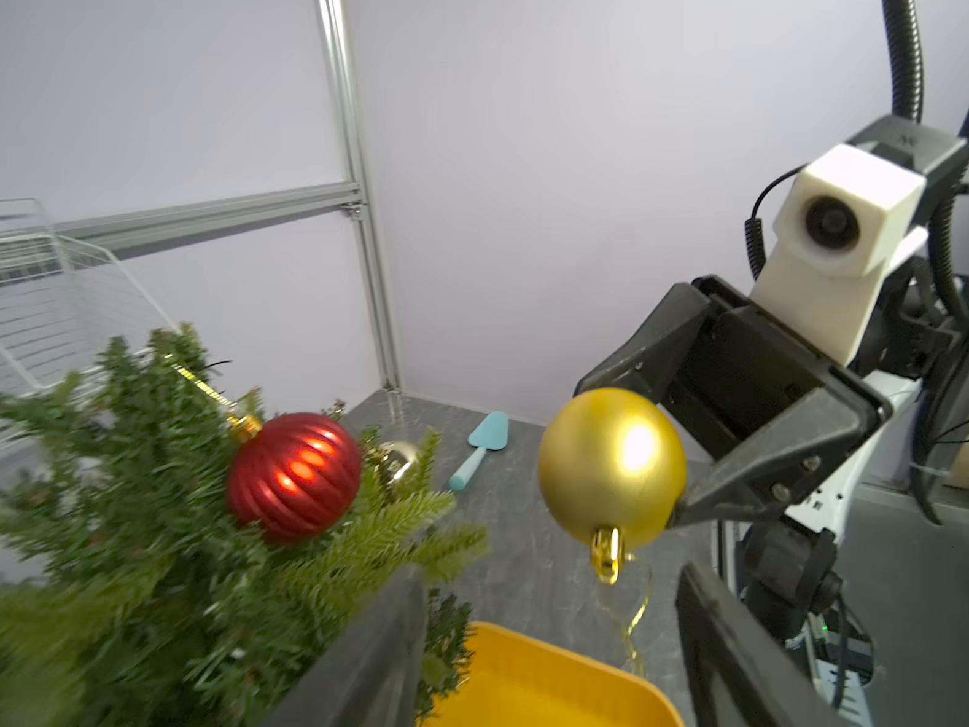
- Which direction, as seen by the camera, would carry the red bauble at (297, 467) away from the shiny pale gold ornament at (612, 469) rather than toward it: right or left?
- Left.
- Swinging the camera to the right, is the red bauble at (297, 467) lost from view earlier or later than the middle of the current shot?
- Earlier.
